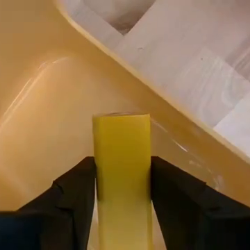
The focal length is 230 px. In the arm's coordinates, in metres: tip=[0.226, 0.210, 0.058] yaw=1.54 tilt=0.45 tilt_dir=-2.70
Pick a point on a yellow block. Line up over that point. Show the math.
Yellow block: at (121, 160)
Spot straight below the gripper: (124, 164)
Gap right in the image ≈ 0.001 m
Gap up in the image ≈ 0.004 m
Image right, in the arm's axes = (cos(yaw), sin(yaw)) = (cos(1.54), sin(1.54)) = (0.031, 1.000)
Image up, in the arm's axes = (-sin(yaw), cos(yaw)) = (-1.000, 0.031)
Move = gap right * image right + gap up * image up = 0.001 * (0.031, 1.000) + 0.004 * (-1.000, 0.031) = (-0.004, 0.001) m
Target = tip + move = (0.226, 0.210) + (-0.004, 0.001) = (0.222, 0.211) m
Length of the move = sqrt((-0.004)^2 + 0.001^2) = 0.004 m
Lined up before moving (within 0.02 m)? 0.004 < 0.02, so yes
